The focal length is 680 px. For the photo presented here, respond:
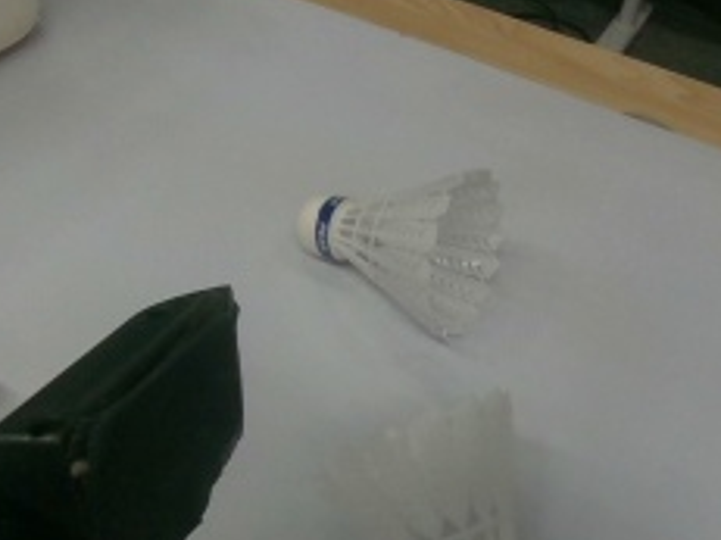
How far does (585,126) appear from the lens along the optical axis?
0.355 m

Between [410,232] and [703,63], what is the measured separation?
5.320 feet

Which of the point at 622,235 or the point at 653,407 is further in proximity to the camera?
the point at 622,235

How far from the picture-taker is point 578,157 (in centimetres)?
33.7

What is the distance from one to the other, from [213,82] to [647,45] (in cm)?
152.3

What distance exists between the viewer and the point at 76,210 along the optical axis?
30.7 centimetres

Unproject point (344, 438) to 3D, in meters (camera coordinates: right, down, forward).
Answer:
(-0.005, 0.058, 0.235)

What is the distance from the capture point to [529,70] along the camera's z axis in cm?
42.7

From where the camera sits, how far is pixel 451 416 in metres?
0.175

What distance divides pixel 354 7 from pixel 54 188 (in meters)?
0.246

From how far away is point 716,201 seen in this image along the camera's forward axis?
317 mm

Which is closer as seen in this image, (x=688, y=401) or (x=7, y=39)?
(x=688, y=401)

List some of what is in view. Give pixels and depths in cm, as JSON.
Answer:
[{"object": "shuttlecock", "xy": [466, 538], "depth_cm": 17.3}]

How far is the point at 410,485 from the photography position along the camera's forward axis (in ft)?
0.569

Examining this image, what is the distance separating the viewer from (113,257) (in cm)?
28.9

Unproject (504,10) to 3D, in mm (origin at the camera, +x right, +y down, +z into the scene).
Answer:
(362, -651, 1681)

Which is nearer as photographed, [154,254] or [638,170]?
[154,254]

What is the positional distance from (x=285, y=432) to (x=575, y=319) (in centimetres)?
12.2
